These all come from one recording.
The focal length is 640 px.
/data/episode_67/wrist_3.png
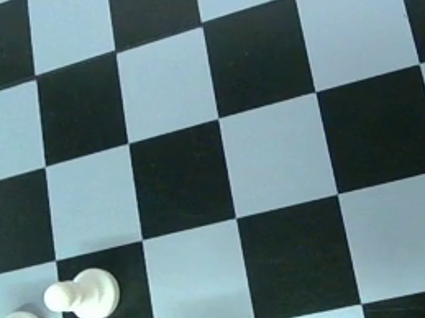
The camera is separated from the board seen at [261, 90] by 19.7 centimeters.
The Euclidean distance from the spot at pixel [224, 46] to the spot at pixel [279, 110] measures 2.9 centimeters.
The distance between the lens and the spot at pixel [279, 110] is 19.4 centimeters.
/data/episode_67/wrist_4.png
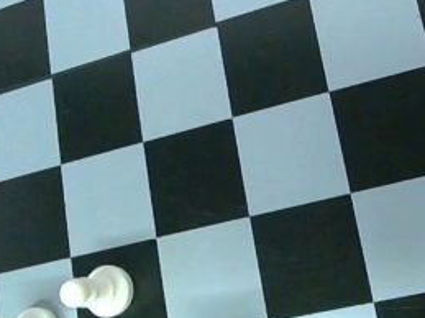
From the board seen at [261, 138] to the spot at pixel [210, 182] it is 2.1 centimeters.
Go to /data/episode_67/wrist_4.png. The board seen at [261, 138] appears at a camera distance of 19.8 centimeters.
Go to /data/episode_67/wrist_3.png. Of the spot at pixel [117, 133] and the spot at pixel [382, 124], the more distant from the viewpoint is the spot at pixel [117, 133].
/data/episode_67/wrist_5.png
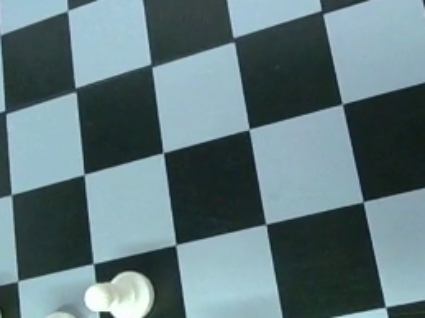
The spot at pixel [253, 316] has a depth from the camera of 19.8 centimeters.
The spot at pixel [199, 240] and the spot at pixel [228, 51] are 6.4 centimeters apart.
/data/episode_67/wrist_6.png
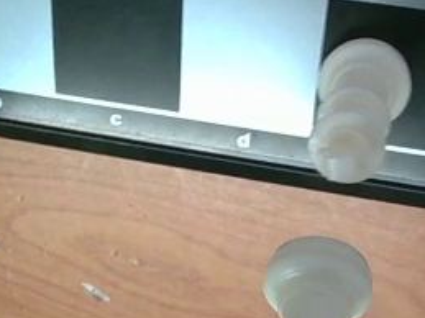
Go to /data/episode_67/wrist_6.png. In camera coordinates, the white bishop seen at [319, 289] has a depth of 10.4 centimeters.
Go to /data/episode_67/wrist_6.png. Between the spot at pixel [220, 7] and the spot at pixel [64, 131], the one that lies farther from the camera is the spot at pixel [64, 131].
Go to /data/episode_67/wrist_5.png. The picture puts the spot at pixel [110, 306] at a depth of 19.8 centimeters.
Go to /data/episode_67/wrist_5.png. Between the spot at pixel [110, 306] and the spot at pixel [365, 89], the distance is 10.2 centimeters.
